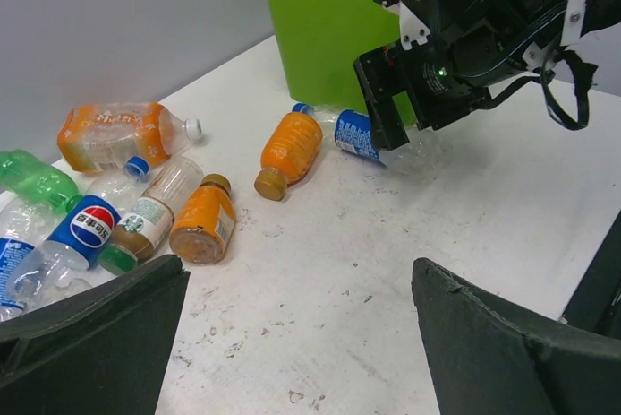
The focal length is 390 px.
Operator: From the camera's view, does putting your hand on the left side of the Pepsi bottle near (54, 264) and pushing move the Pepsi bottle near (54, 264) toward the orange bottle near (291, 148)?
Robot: Yes.
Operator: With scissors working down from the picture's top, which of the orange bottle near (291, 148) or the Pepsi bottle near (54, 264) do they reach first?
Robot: The orange bottle.
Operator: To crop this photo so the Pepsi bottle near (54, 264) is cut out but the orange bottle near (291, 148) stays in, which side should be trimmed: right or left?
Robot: Left.
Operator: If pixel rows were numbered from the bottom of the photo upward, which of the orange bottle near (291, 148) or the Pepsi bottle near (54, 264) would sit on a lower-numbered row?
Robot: The Pepsi bottle.
